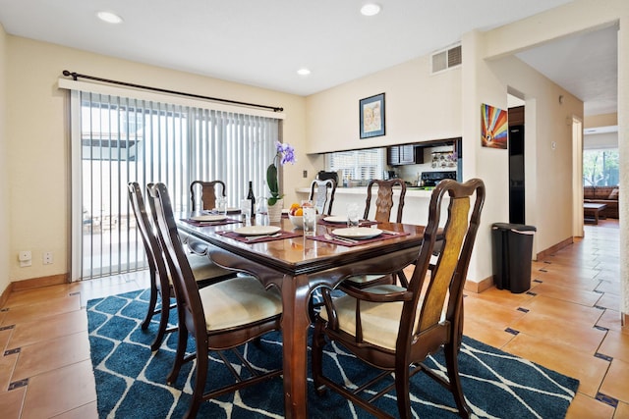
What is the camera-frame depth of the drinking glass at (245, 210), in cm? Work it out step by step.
Opposite edges: (245, 199), (246, 226)
True span parallel to the image plane ~ 19.9 cm
Span in the image = sqrt((246 - 245)**2 + (226 - 199)**2) = 27 px
Focal length ~ 330 px
Depth = focal length * true span / span in the image = 330 * 19.9 / 27 = 243.2 cm
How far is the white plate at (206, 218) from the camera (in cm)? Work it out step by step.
Opposite edges: (190, 218), (227, 217)
True span parallel to the image plane ~ 27.4 cm
Span in the image = sqrt((227 - 190)**2 + (218 - 217)**2) = 37 px
Depth = focal length * true span / span in the image = 330 * 27.4 / 37 = 244.4 cm
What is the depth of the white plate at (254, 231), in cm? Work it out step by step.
Opposite edges: (233, 230), (280, 230)
True span parallel to the image plane ~ 25.4 cm
Span in the image = 280 - 233 = 47 px
Depth = focal length * true span / span in the image = 330 * 25.4 / 47 = 178.3 cm
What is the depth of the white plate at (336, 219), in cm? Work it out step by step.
Opposite edges: (322, 219), (347, 219)
True span parallel to the image plane ~ 17.6 cm
Span in the image = 347 - 322 = 25 px
Depth = focal length * true span / span in the image = 330 * 17.6 / 25 = 232.3 cm
